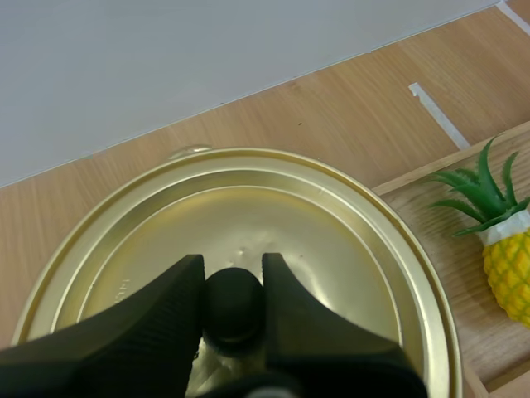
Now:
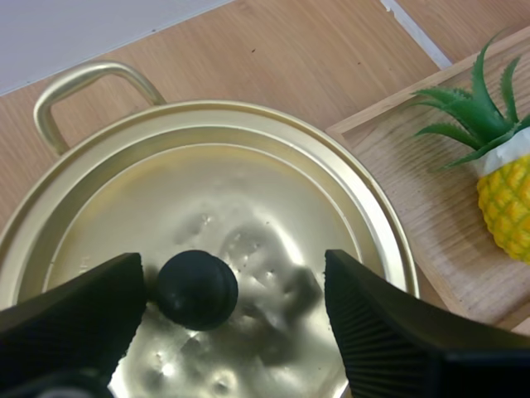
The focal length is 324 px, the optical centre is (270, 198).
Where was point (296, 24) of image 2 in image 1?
[337, 103]
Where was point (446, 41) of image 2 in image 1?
[464, 124]
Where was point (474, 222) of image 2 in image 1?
[481, 284]
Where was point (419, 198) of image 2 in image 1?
[432, 258]
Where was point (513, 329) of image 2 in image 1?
[510, 382]
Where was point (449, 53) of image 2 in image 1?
[467, 135]
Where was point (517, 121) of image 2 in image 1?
[515, 204]
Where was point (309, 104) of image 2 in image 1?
[343, 171]
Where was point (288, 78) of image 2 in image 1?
[327, 148]
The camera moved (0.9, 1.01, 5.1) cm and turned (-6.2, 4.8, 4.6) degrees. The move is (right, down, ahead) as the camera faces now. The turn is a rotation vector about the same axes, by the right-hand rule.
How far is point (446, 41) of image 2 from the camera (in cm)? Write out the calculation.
In image 1: (464, 124)
Lens distortion: small
Corrected for the turn = (464, 124) rotated by (6.2, -4.8, -4.6) degrees = (427, 76)
Parallax in y = 76 - 41 = 35 px
Pixels from centre = 76 - 198 = -122 px
Depth = (focal length * move down - pixels from centre * move ahead) / parallax = (324 * 1.01 - (-122) * 5.1) / 35 = (327.24 - (-622.2)) / 35 = 949.44 / 35 = 27.1 cm
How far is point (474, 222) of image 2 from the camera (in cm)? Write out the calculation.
In image 1: (481, 284)
Lens distortion: small
Corrected for the turn = (481, 284) rotated by (6.2, -4.8, -4.6) degrees = (445, 229)
Parallax in x = 445 - 474 = -29 px
Pixels from centre = 445 - 270 = 175 px
Depth = (focal length * move right - pixels from centre * move ahead) / parallax = (324 * 0.9 - 175 * 5.1) / (-29) = (291.6 - 892.5) / (-29) = -600.9 / (-29) = 20.7 cm
